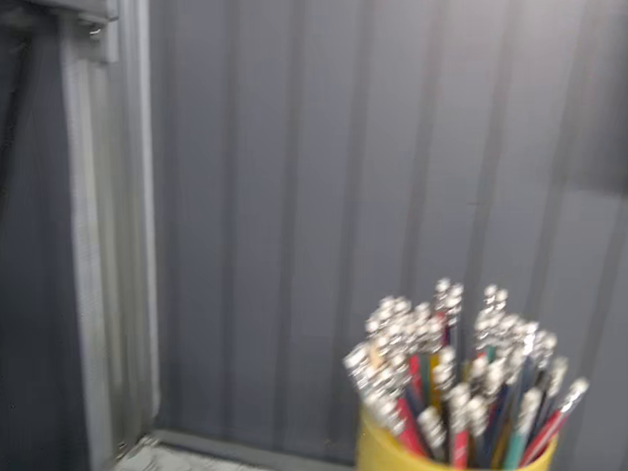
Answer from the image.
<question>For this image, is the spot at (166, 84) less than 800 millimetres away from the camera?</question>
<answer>yes</answer>
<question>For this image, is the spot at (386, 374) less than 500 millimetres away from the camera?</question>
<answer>yes</answer>
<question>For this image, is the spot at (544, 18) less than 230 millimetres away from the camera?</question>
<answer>no</answer>
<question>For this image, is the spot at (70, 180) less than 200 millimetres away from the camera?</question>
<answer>no</answer>
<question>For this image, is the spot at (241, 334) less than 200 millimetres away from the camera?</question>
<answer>no</answer>
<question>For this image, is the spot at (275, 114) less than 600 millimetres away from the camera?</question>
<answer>yes</answer>
